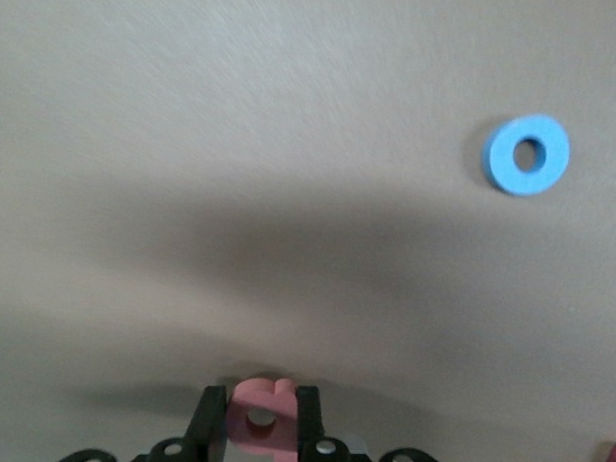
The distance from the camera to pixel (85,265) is 15 centimetres.
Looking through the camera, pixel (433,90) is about 15 centimetres away.
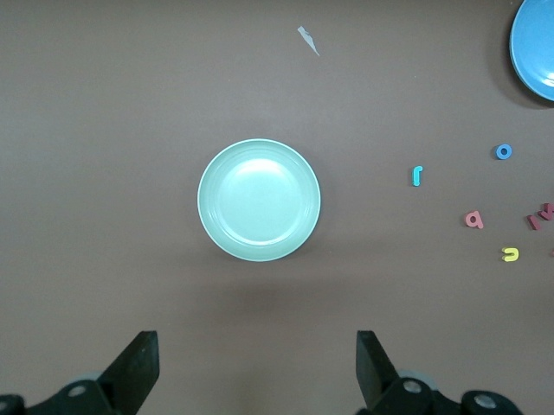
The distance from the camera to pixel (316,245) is 57 centimetres.
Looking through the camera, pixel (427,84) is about 54 centimetres away.
